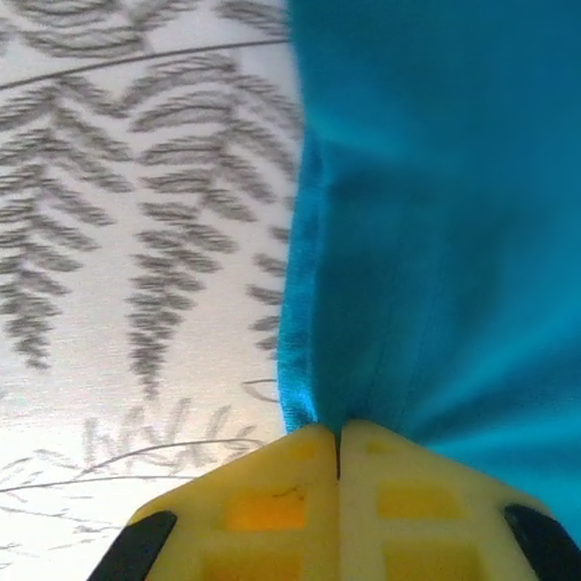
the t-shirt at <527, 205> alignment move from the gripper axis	3.0 cm right, then 4.3 cm up.
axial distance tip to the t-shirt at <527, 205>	1.0 cm.
